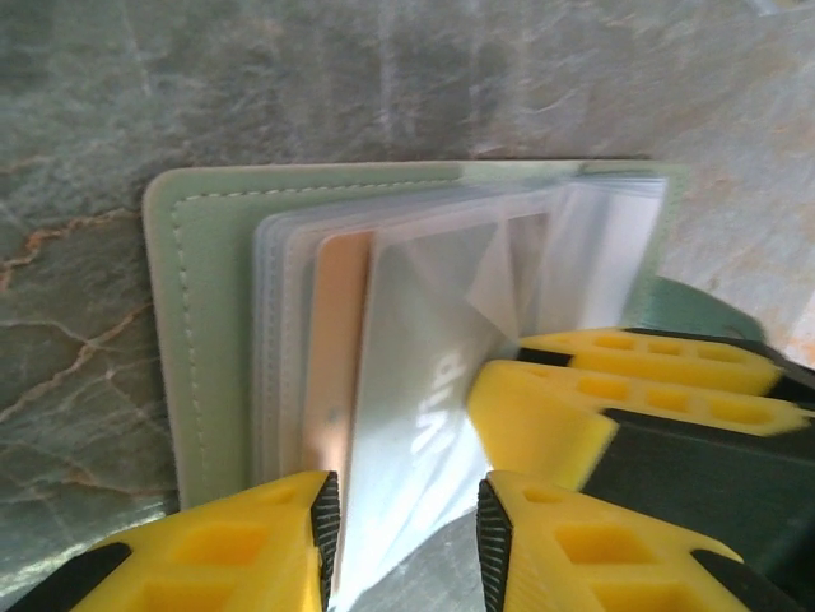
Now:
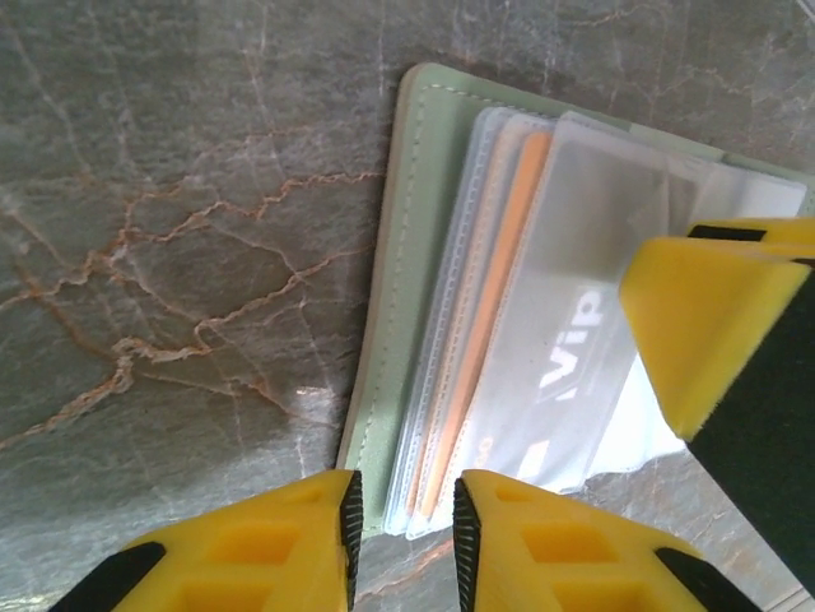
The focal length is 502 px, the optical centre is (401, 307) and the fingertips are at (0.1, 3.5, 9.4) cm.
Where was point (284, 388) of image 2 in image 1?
[116, 469]
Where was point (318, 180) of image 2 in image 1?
[85, 223]
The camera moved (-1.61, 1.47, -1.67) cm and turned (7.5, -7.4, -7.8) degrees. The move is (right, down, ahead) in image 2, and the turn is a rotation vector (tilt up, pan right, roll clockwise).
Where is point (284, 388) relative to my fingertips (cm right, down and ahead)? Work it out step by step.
Match in image 1: (116, 469)
Lens distortion: small
Without the rotation = (116, 469) rotated by (-7.5, 7.4, 7.8) degrees = (163, 495)
Shift in x = 163 - 284 = -121 px
Pixels from centre = 163 - 401 = -238 px
Depth = (focal length * move right - pixels from centre * move ahead) / shift = (502 * (-1.61) - (-238) * (-1.67)) / (-121) = (-808.22 - 397.46) / (-121) = -1205.68 / (-121) = 10.0 cm
Right of the camera = (x - centre x) * depth / focal length = (284 - 401) * 10.0 / 502 = -2.3 cm
Down from the camera = (y - centre y) * depth / focal length = (388 - 307) * 10.0 / 502 = 1.6 cm
Offset = (right, down, depth) - fingertips = (-2.3, 1.6, 10.0) - (0.1, 3.5, 9.4) = (-2.4, -1.9, 0.6) cm
Between the fingers? maybe
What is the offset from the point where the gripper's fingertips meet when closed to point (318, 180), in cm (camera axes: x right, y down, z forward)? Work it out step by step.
Match in image 1: (85, 223)
Lens distortion: small
Without the rotation = (85, 223) rotated by (-7.5, 7.4, 7.8) degrees = (182, 258)
Shift in x = 182 - 318 = -136 px
Pixels from centre = 182 - 401 = -219 px
Depth = (focal length * move right - pixels from centre * move ahead) / shift = (502 * (-1.61) - (-219) * (-1.67)) / (-136) = (-808.22 - 365.73) / (-136) = -1173.95 / (-136) = 8.6 cm
Right of the camera = (x - centre x) * depth / focal length = (318 - 401) * 8.6 / 502 = -1.4 cm
Down from the camera = (y - centre y) * depth / focal length = (180 - 307) * 8.6 / 502 = -2.2 cm
Offset = (right, down, depth) - fingertips = (-1.4, -2.2, 8.6) - (0.1, 3.5, 9.4) = (-1.5, -5.7, -0.8) cm
Between the fingers? no
